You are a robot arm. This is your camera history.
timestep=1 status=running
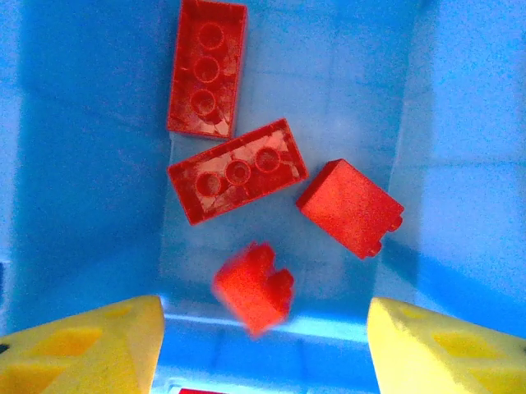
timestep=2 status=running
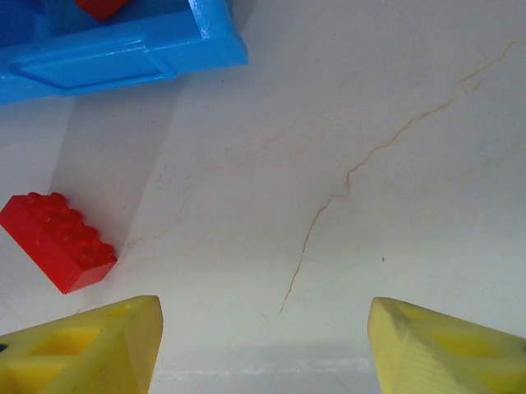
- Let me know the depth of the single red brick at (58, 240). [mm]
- about 185 millimetres
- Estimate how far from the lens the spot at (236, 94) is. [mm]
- about 190 millimetres
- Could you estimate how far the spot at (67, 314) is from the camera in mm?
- about 214 millimetres
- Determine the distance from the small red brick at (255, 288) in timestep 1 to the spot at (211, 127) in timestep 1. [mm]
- about 89 millimetres
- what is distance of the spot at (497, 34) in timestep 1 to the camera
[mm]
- about 111 millimetres
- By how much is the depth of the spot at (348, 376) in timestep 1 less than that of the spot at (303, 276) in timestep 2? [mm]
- 41 millimetres
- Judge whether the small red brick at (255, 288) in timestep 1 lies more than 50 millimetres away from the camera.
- yes
